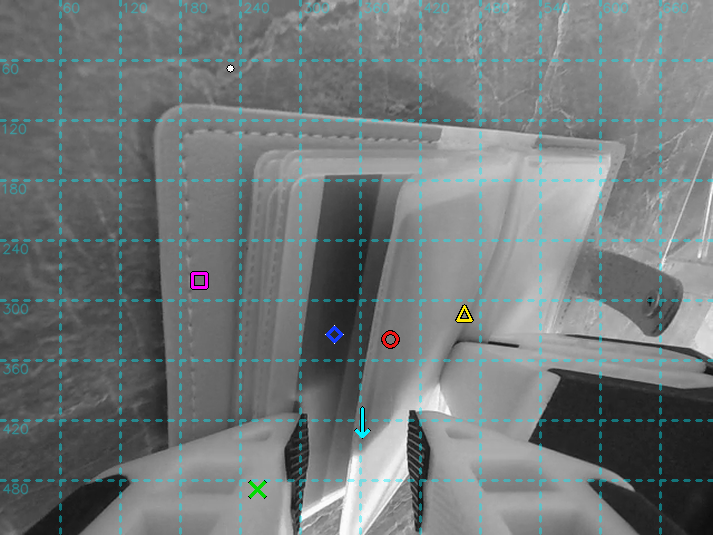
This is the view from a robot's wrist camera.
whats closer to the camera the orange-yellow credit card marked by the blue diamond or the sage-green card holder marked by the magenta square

sage-green card holder

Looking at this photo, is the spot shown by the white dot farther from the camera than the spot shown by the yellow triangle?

Nope

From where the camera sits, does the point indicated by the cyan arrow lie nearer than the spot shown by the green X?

Nope

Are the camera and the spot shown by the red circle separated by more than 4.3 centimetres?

Yep

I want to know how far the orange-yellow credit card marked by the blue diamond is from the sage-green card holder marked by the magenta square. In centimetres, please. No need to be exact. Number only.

3

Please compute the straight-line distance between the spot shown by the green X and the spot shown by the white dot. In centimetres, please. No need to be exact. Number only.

6

